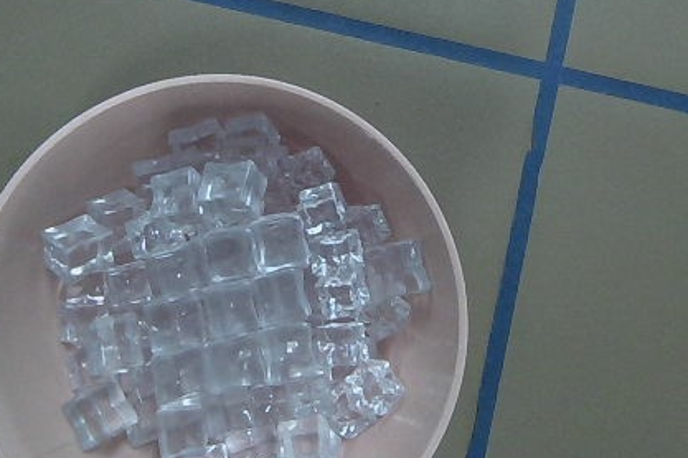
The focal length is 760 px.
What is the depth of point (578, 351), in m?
0.407
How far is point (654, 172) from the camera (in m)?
0.416
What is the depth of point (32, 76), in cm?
40.6
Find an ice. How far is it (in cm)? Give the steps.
Position in the image: (98, 411)
Opposite edges: (73, 428), (124, 398)
Size in the image = sqrt((124 - 73)^2 + (428 - 398)^2) = 59 px
Physical size: about 2.6 cm
Distance from the camera = focal length * physical size / size in the image = 760 * 2.6 / 59 = 33.5 cm
